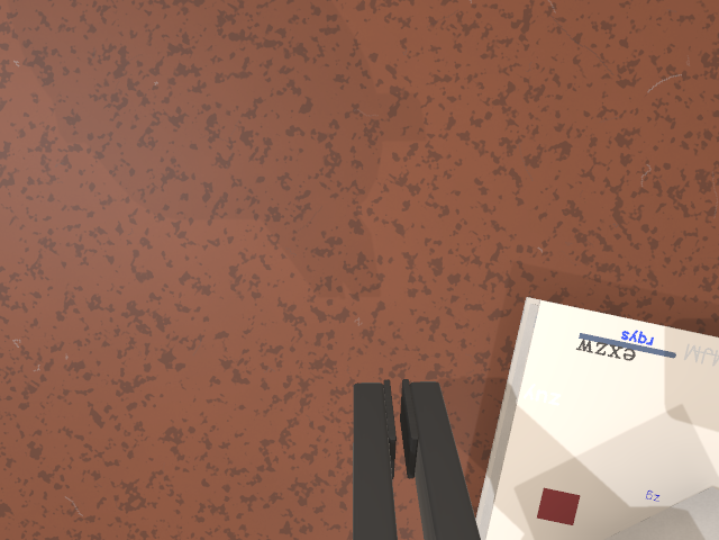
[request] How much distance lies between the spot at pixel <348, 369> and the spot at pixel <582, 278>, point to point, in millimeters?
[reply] About 92 millimeters.
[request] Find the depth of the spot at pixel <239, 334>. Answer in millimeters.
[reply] About 133 millimeters.
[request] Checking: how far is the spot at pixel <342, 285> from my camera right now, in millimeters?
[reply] About 132 millimeters.
